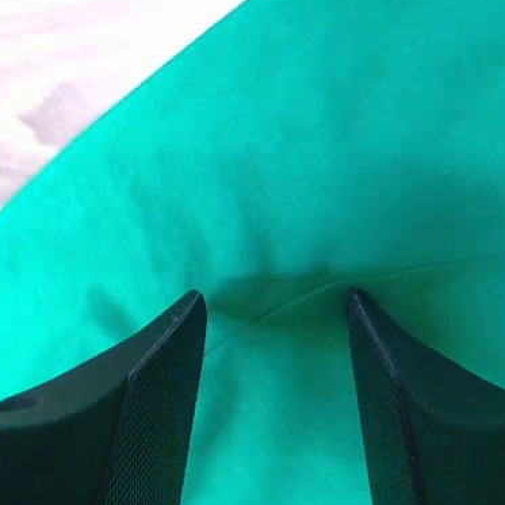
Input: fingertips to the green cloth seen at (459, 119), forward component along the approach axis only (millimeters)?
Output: 20 millimetres
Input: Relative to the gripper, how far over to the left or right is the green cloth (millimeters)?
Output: 45 millimetres to the right
